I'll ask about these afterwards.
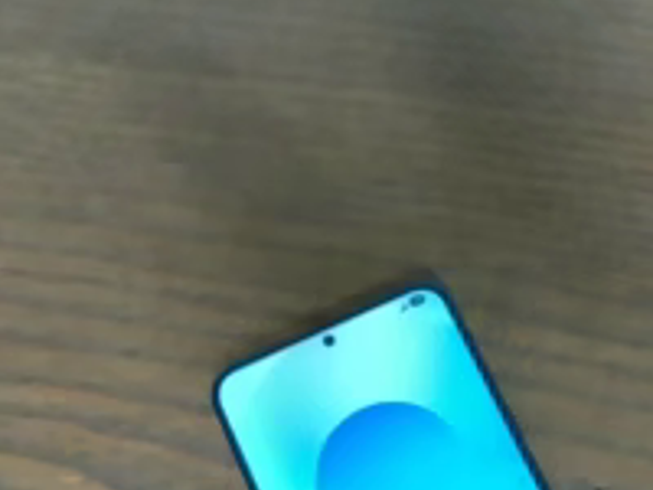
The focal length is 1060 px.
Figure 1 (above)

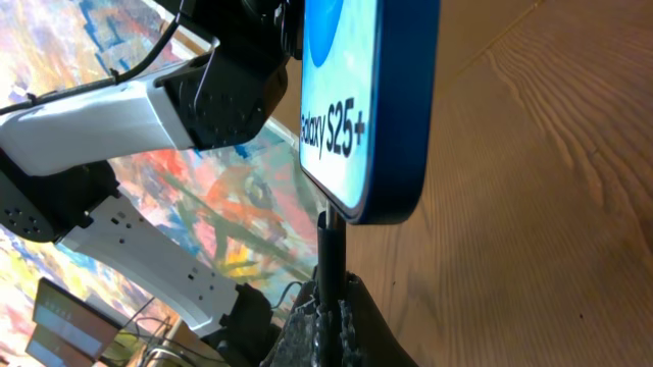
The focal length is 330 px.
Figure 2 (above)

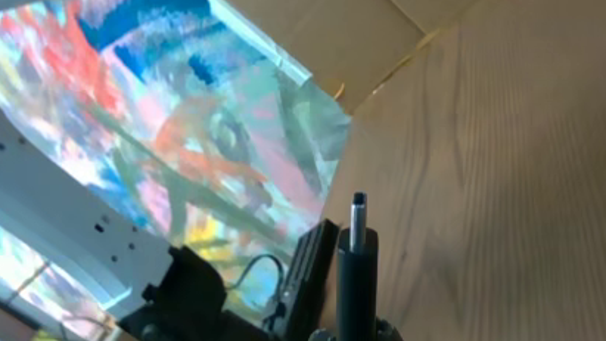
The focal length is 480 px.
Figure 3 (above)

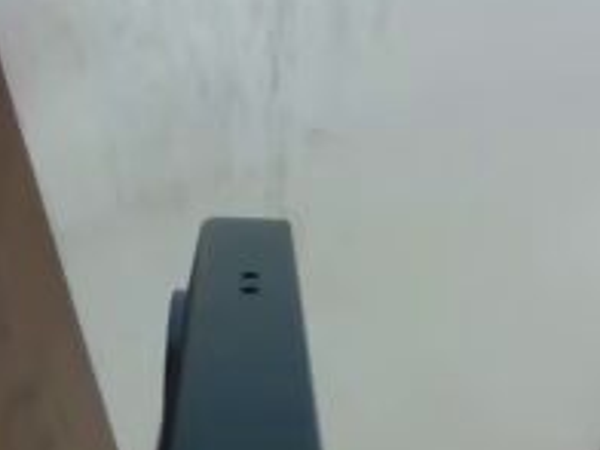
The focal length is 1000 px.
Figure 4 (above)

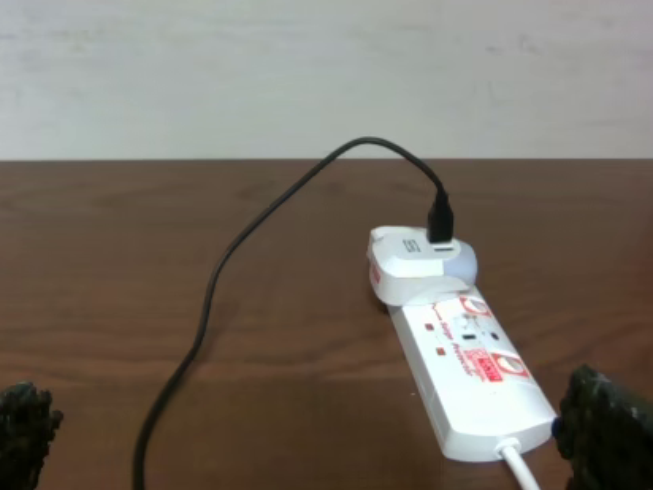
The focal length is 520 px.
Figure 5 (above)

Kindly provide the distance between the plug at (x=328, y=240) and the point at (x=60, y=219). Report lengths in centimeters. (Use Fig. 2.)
The distance is about 33.9 centimeters.
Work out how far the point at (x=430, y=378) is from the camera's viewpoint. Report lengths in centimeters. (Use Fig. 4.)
The camera is 61.1 centimeters from the point at (x=430, y=378).
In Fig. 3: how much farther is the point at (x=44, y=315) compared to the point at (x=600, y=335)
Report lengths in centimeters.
The gap is 139.6 centimeters.
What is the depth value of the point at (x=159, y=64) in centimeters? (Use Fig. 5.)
About 54.5 centimeters.
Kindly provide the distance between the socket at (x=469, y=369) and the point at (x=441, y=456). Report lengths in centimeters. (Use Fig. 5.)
approx 5.1 centimeters
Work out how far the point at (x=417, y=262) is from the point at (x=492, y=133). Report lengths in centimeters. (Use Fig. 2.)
Estimated: 22.5 centimeters.
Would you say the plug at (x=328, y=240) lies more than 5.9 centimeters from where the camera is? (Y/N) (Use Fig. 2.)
Y
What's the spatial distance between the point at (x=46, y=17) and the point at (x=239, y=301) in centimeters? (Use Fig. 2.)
They're about 93.7 centimeters apart.
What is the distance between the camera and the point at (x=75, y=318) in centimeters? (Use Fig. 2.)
Estimated at 147.8 centimeters.
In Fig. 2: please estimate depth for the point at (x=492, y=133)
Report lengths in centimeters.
49.1 centimeters, roughly.
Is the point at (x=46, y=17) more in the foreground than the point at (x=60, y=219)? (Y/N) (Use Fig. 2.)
N
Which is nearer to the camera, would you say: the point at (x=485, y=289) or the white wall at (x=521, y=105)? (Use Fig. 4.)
The white wall at (x=521, y=105) is the nearer one.
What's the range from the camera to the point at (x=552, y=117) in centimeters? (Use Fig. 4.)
40.8 centimeters, roughly.
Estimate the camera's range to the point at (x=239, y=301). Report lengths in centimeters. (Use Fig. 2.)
I'd estimate 42.4 centimeters.
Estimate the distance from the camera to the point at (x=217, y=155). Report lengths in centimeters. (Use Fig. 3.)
The depth is 111.3 centimeters.
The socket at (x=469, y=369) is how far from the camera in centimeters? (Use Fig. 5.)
About 30.1 centimeters from the camera.
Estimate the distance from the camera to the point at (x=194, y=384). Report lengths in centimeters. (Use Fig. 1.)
I'd estimate 31.5 centimeters.
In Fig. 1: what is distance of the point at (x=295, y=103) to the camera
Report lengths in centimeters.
About 34.8 centimeters from the camera.
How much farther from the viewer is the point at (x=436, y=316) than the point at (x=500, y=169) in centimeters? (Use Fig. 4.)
It's 10.8 centimeters deeper.
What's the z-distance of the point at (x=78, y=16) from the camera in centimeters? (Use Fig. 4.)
I'd say 44.2 centimeters.
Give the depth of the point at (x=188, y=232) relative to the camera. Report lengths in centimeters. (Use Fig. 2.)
Estimated at 125.5 centimeters.
